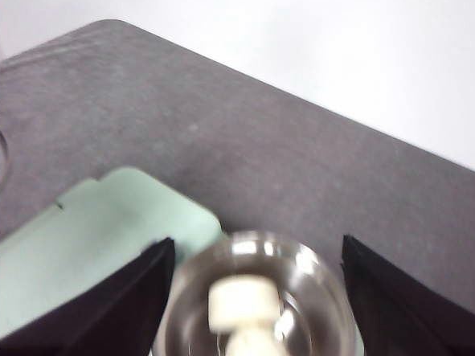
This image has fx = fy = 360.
Q1. How far the fingers are from the bun seen at 243,304?
A: 97 millimeters
B: 281 millimeters
C: 138 millimeters
D: 197 millimeters
A1. D

Q2. Estimate depth: the steamer seen at 180,304.
A: 180 millimeters
B: 108 millimeters
C: 299 millimeters
D: 65 millimeters
A2. C

Q3. The steamer seen at 180,304 - right of the hand or not?
A: No
B: Yes
A3. A

